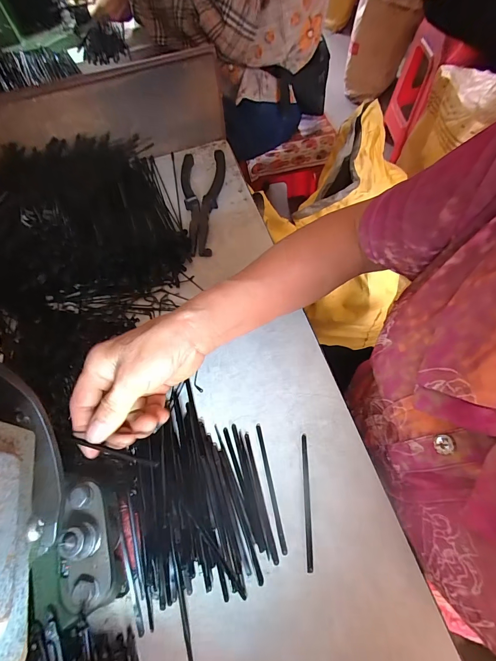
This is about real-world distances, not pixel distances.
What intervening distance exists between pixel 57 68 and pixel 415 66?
1433 mm

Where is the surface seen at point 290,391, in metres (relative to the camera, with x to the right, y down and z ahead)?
(0.041, 0.059, 0.320)

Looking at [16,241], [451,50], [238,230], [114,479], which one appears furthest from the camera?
[451,50]

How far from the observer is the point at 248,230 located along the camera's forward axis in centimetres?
42.9

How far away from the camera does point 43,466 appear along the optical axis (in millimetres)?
205

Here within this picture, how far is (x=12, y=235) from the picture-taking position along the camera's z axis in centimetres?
34.5

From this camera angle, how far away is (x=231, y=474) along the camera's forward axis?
0.936ft

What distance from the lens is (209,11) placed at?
1.925 feet

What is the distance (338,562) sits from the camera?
251 millimetres

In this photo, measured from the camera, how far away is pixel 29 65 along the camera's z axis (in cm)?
65.5

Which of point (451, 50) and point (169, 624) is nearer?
point (169, 624)

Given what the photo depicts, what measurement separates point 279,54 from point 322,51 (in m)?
0.205

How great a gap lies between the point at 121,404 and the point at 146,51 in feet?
2.675

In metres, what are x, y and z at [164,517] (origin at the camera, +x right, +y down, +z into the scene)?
(-0.066, 0.147, 0.259)

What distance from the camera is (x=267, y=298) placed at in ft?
0.928

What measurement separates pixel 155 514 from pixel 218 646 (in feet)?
0.321

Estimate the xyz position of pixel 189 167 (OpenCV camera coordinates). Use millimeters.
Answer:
(-86, -238, 480)

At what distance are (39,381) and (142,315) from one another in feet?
0.394

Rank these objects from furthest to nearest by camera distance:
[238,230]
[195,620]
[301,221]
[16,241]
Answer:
[301,221], [238,230], [16,241], [195,620]

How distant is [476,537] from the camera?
18.2 centimetres

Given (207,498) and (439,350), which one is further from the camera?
(207,498)

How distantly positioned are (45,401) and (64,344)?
2.33 inches

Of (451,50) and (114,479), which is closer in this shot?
(114,479)
